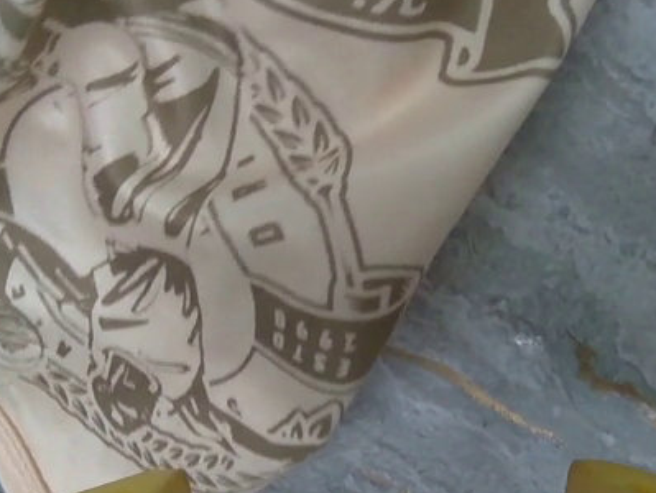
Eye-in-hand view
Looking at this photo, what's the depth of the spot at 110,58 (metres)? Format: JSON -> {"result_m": 0.112}
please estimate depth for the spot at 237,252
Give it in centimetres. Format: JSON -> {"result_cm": 11.1}
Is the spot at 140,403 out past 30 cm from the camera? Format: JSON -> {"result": false}
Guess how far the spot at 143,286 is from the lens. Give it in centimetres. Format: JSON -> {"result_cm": 12.9}
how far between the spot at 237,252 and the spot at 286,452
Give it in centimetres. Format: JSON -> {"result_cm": 4.5}
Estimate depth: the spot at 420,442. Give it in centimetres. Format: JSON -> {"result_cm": 13.2}
